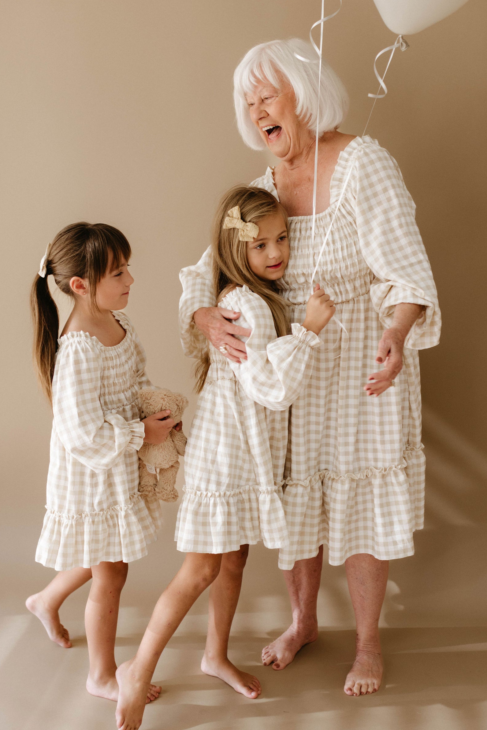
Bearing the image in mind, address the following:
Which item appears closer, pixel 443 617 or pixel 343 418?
pixel 343 418

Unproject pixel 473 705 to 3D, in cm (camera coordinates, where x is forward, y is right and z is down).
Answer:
(193, 62, 92)

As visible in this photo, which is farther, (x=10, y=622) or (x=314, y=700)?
(x=10, y=622)

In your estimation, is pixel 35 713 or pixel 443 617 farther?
pixel 443 617

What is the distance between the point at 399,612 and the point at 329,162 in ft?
4.96

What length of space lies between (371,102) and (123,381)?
54.4 inches

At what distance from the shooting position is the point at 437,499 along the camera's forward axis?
8.98ft

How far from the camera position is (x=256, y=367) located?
1694mm

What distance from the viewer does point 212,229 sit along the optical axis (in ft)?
6.13

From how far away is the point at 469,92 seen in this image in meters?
2.45

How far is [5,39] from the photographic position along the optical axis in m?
2.56

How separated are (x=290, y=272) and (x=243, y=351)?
28 cm

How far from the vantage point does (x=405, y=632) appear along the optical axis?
7.57ft

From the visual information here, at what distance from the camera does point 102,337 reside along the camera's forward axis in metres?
1.87

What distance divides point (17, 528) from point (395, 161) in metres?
2.01

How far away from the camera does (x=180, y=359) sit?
280 centimetres

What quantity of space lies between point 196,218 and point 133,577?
1346 mm

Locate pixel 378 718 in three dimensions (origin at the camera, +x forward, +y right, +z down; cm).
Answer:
(189, 35, 93)

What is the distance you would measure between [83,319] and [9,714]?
1.08m

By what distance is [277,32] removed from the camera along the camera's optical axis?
2.48 meters

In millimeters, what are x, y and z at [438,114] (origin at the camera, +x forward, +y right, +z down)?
(2479, 689, -885)
